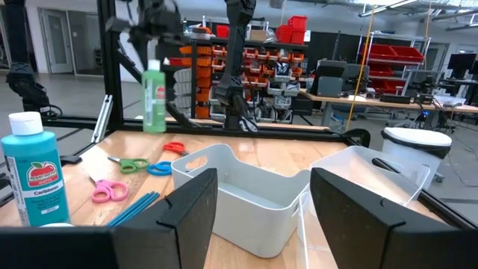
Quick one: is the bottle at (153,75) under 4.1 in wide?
Yes
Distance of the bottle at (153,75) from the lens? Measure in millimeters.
The depth is 533 mm.
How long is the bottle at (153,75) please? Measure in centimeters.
close to 16.3 cm
